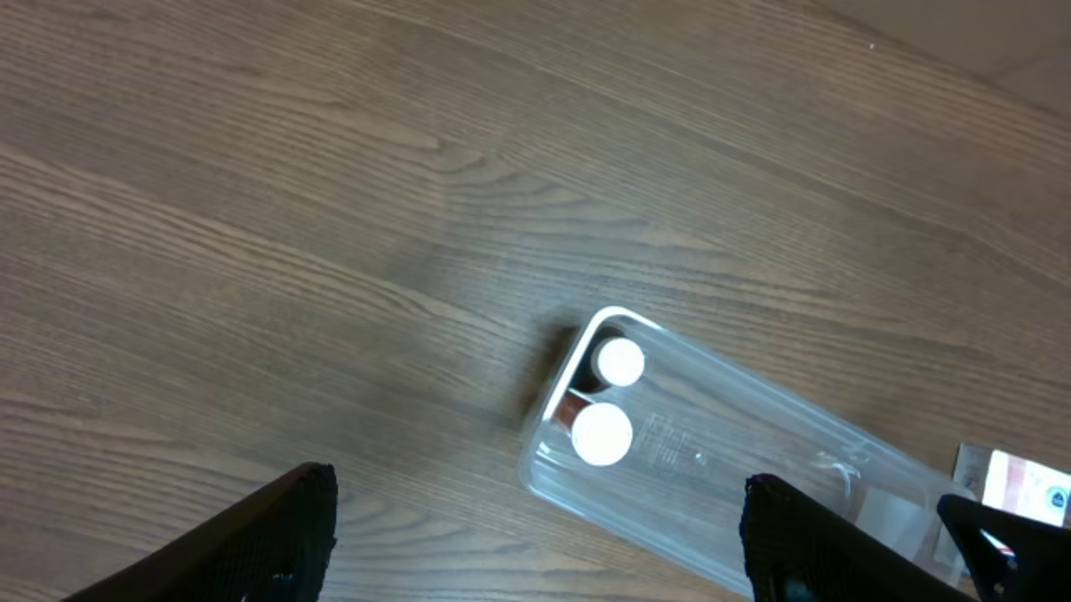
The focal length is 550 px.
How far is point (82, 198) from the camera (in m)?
0.393
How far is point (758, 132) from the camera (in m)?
0.484
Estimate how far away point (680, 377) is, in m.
0.458
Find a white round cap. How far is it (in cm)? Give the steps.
Location: (599, 433)
Opposite edges: (601, 403), (601, 465)
Size in the image = 465 - 403 = 62 px
True size: about 3.4 cm
Distance = focal length * true size / size in the image = 550 * 3.4 / 62 = 30.2 cm
